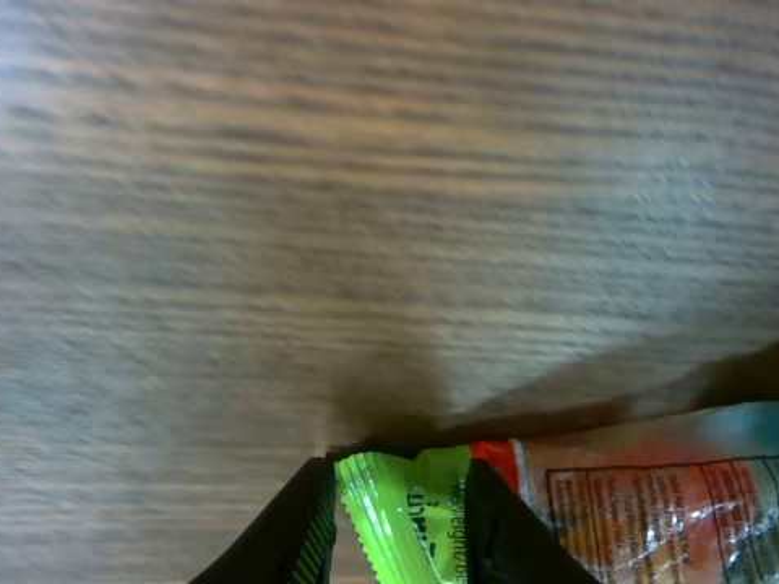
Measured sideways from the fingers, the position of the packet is 6 centimeters to the right.
